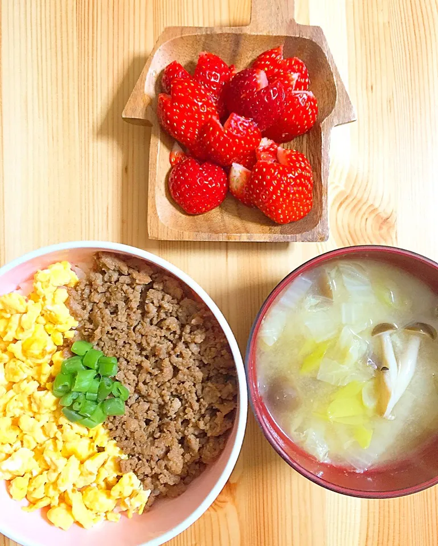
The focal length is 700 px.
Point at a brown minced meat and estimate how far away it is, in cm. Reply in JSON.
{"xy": [159, 370], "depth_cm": 32.2}
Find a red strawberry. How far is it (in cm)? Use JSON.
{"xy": [185, 112], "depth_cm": 33.5}
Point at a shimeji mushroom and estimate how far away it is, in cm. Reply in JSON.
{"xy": [404, 367], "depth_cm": 31.9}
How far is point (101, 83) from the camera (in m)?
0.362
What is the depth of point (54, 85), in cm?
36.4
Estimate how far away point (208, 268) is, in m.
0.352
